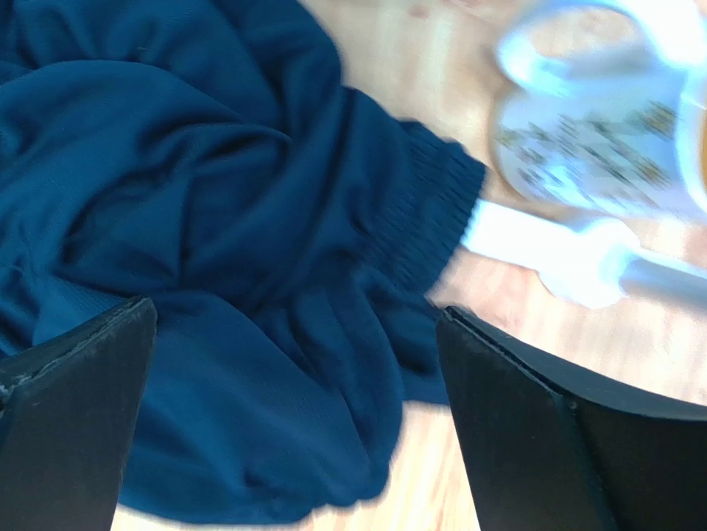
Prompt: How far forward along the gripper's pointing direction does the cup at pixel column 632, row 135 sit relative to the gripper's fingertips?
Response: 9.1cm

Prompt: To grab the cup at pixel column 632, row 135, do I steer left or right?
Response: Right

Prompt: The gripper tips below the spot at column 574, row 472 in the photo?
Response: No

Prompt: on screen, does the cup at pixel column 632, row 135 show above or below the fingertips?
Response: Above

